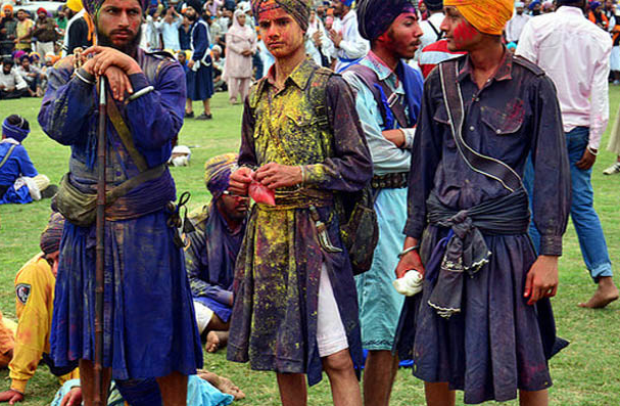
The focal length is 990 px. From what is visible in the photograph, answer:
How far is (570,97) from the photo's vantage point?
7.02m

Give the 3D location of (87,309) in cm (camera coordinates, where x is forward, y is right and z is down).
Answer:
(404, -92, 44)

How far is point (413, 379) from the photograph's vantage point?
212 inches

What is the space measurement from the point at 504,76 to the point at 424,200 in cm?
57

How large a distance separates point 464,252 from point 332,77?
0.88 meters

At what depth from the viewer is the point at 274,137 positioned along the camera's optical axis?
13.1 ft

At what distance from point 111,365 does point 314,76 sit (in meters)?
1.44

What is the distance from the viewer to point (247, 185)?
3889 millimetres

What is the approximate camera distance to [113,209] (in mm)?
4034

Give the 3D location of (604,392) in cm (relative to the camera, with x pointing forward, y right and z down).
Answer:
(508, 152, 98)

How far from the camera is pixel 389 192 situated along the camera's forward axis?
4498mm

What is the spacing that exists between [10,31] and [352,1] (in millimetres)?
9386

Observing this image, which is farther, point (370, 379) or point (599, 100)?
point (599, 100)

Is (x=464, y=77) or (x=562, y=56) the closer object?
(x=464, y=77)

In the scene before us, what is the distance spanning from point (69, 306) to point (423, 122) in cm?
164

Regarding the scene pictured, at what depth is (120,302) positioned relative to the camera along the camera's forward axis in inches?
159

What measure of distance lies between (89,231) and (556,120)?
6.29 ft

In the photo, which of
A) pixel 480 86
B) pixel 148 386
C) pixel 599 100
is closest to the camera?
pixel 480 86

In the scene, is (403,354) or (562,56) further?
(562,56)

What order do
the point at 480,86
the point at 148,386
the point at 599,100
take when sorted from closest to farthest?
the point at 480,86
the point at 148,386
the point at 599,100

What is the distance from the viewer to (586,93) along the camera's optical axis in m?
7.10

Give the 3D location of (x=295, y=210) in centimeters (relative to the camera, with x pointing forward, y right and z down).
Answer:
(391, -6, 3)

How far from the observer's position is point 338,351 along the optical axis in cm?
386
